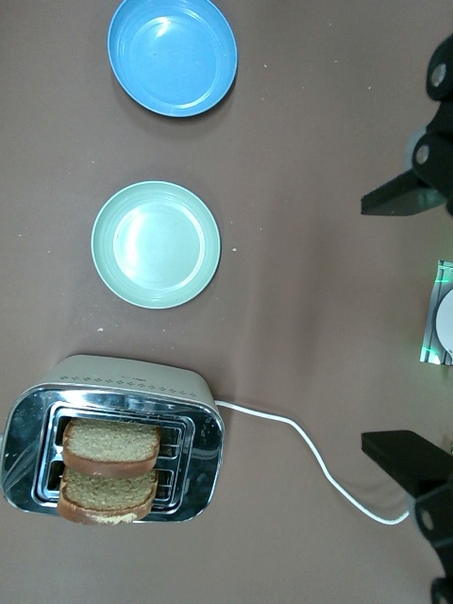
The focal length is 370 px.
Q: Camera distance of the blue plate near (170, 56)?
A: 570 millimetres
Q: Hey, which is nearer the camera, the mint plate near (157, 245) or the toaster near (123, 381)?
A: the toaster
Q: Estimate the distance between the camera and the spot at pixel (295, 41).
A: 612 millimetres
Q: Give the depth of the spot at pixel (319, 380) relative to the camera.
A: 655 millimetres
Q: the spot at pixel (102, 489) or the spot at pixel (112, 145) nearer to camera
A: the spot at pixel (102, 489)
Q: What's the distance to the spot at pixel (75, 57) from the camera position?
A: 553 millimetres
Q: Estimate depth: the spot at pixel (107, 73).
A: 562 millimetres
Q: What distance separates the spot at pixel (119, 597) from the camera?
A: 613 millimetres
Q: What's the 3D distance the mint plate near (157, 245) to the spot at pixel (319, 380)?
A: 368 millimetres
